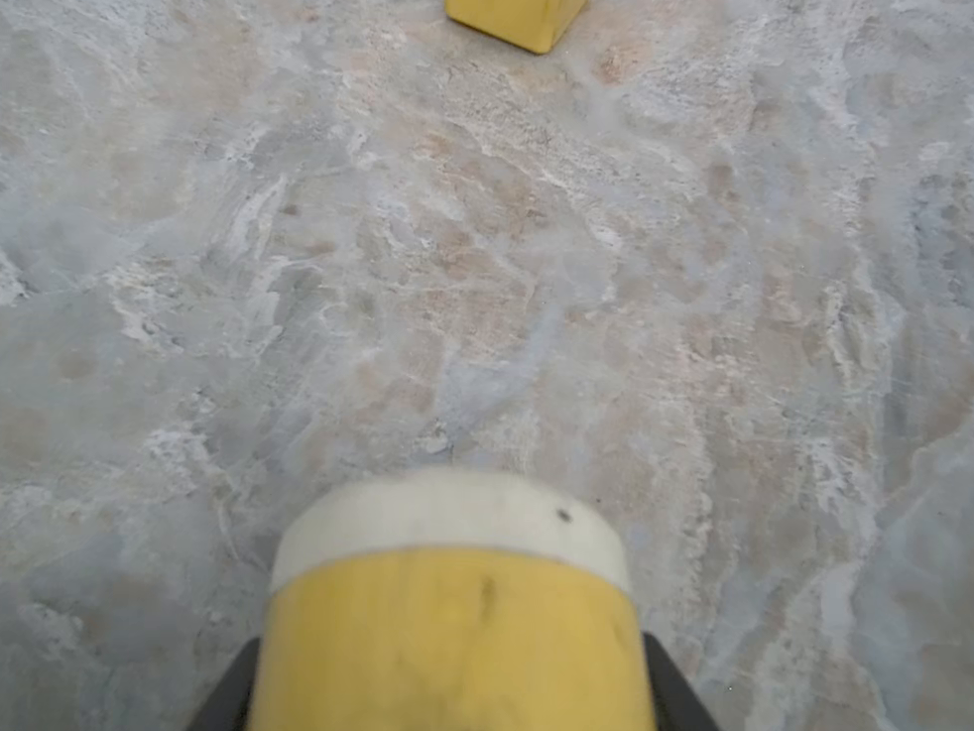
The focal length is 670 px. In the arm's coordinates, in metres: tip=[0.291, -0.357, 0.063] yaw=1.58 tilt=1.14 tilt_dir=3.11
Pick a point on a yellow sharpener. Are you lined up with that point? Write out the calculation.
Yellow sharpener: pixel (443, 730)
Going straight down, the gripper lands at: (449, 659)
Offset right in the picture: about -0.004 m
Offset up in the picture: about -0.013 m
Picture right, in the arm's axes = (cos(yaw), sin(yaw)) = (cos(1.58), sin(1.58)) = (-0.009, 1.000)
Picture up, in the arm's axes = (-sin(yaw), cos(yaw)) = (-1.000, -0.009)
Move = offset right * picture right + offset up * picture up = -0.004 * (-0.009, 1.000) + (-0.013) * (-1.000, -0.009) = (0.013, -0.004) m
Target = tip + move = (0.291, -0.357) + (0.013, -0.004) = (0.304, -0.361) m
Distance to move = sqrt(0.013^2 + (-0.004)^2) = 0.014 m
Lined up (within 0.02 m)? 0.014 < 0.02, so yes
